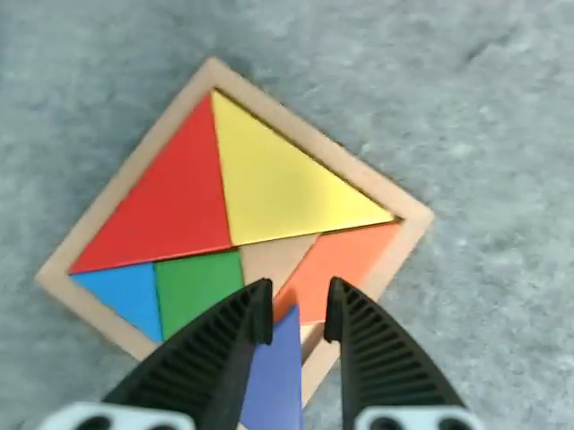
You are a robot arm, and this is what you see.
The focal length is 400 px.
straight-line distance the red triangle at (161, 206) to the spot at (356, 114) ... 4 inches
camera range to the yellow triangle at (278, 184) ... 7 inches
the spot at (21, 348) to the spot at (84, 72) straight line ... 5 inches
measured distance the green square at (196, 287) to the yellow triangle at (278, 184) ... 2 inches
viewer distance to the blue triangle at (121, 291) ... 7 inches
